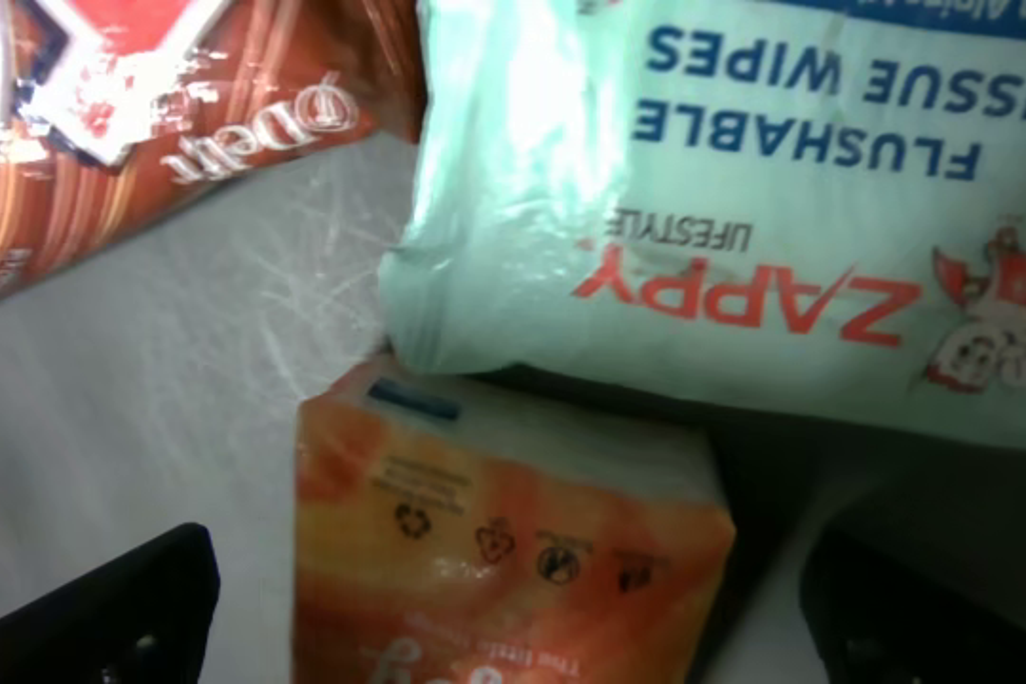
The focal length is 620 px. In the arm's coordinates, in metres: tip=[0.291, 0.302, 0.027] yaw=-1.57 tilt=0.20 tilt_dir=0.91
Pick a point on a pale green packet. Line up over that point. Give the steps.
Pale green packet: pixel (760, 211)
Going straight down, the gripper lands at: (499, 561)
Offset right in the picture: about 0.028 m
Offset up in the picture: about 0.055 m
Picture right, in the arm's axes = (cos(yaw), sin(yaw)) = (cos(-1.57), sin(-1.57)) = (0.001, -1.000)
Picture up, in the arm's axes = (-sin(yaw), cos(yaw)) = (1.000, 0.001)
Move = offset right * picture right + offset up * picture up = 0.028 * (0.001, -1.000) + 0.055 * (1.000, 0.001) = (0.055, -0.028) m
New position = tip + move = (0.291, 0.302) + (0.055, -0.028) = (0.346, 0.274) m
Length of the move = sqrt(0.055^2 + (-0.028)^2) = 0.062 m
Already lined up (within 0.02 m)? 0.062 >= 0.02, so no
